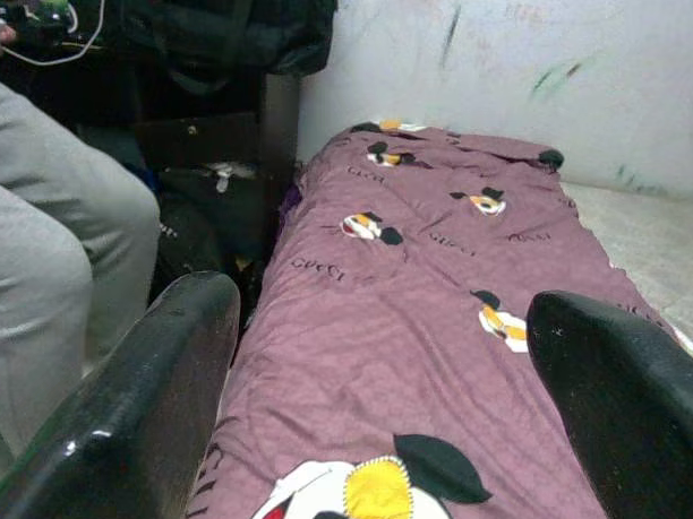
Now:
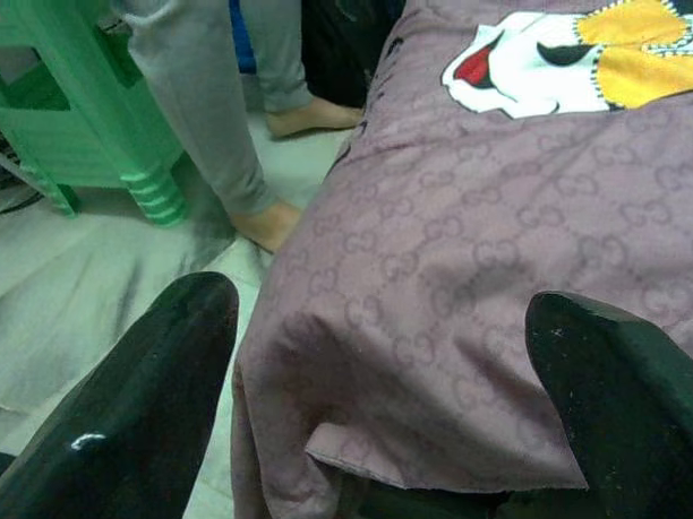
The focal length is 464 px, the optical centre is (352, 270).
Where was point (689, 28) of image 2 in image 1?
[411, 513]
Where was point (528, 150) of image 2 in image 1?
out of view
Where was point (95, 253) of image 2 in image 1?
out of view
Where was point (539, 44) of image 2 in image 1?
[316, 514]
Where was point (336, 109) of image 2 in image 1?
hidden
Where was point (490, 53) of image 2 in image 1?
out of view
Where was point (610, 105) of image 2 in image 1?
out of view
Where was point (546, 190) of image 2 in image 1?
out of view
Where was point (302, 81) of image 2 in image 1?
hidden
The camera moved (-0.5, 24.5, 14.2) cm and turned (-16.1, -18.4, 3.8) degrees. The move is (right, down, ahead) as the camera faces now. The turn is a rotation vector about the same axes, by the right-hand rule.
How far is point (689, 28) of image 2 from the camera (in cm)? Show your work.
Match in image 1: (411, 513)
Lens distortion: small
With the camera's turn undone = (411, 513) rotated by (16.1, 18.4, -3.8) degrees = (573, 370)
Parallax in y = 370 − 28 = 342 px
Pixels from centre = 370 − 270 = 100 px
Depth = (focal length × move down − pixels from centre × move ahead) / parallax = (464 × 24.5 − 100 × 14.2) / 342 = (11368 − 1420) / 342 = 9948 / 342 = 29.1 cm
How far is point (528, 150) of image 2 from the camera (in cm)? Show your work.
Match in image 1: out of view, so can't triangulate
Depth by eye ≈ 21.1 cm
